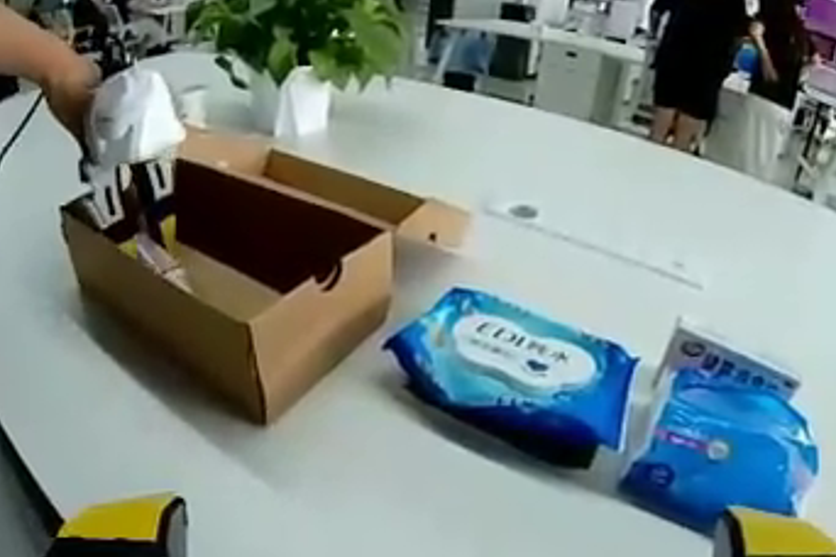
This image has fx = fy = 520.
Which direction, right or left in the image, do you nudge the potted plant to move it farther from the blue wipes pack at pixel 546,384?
Left
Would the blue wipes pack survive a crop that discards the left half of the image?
Yes
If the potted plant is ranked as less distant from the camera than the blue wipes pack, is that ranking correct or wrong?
Wrong
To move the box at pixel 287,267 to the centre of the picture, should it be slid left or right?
Right
